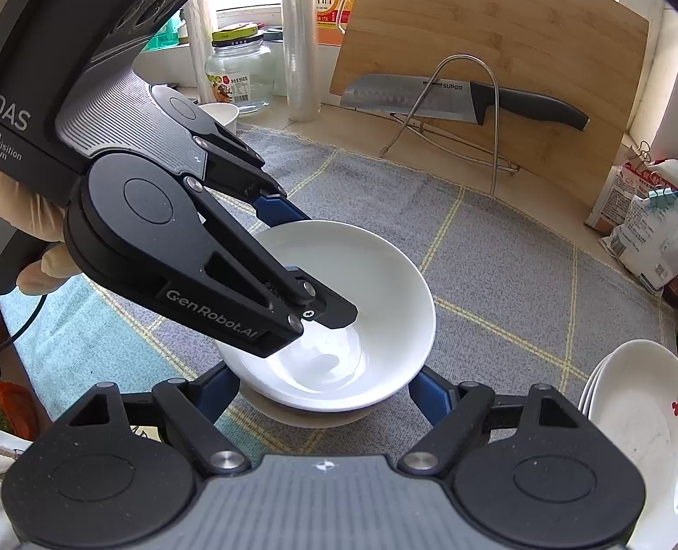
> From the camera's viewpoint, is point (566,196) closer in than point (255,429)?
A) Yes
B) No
B)
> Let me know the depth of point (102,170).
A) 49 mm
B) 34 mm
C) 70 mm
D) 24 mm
C)
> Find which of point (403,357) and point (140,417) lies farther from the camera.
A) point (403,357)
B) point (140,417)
A)
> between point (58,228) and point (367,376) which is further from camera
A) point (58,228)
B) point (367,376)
B)
